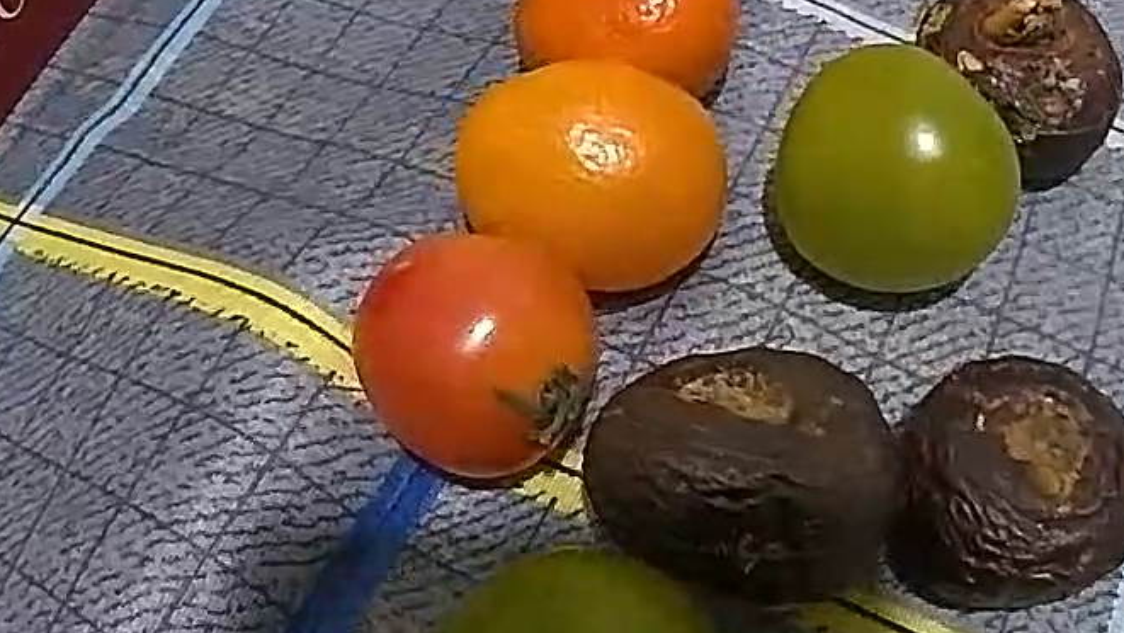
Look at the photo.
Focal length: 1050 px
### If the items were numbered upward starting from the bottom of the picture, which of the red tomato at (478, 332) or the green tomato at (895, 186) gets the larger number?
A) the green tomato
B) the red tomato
A

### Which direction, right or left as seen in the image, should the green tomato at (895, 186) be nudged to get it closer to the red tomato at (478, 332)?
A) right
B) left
B

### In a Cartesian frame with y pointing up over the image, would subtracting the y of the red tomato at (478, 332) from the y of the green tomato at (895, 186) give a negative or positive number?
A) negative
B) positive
B

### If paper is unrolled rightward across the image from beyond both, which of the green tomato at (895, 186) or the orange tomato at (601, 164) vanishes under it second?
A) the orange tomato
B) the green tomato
B

